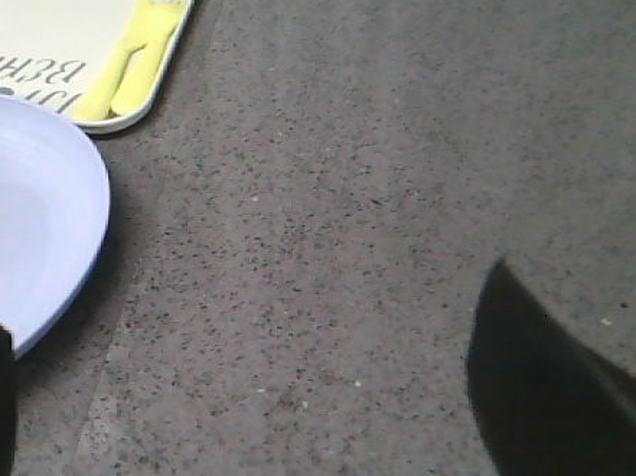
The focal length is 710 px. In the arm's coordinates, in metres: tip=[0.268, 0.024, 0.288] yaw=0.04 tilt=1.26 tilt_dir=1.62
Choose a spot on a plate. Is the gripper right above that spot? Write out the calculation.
Plate: at (13, 251)
Spot straight below the gripper: below the picture
Offset right in the picture ≈ -0.122 m
Offset up in the picture ≈ 0.193 m
Picture right, in the arm's axes = (cos(yaw), sin(yaw)) = (cos(0.04), sin(0.04)) = (0.999, 0.040)
Picture up, in the arm's axes = (-sin(yaw), cos(yaw)) = (-0.040, 0.999)
Move = offset right × picture right + offset up × picture up = -0.122 × (0.999, 0.040) + 0.193 × (-0.040, 0.999) = (-0.130, 0.188) m
Goal = tip + move = (0.268, 0.024) + (-0.130, 0.188) = (0.138, 0.212) m
Length of the move = √((-0.130)² + 0.188²) = 0.229 m
Lined up (within 0.02 m)? 0.229 ≥ 0.02, so no
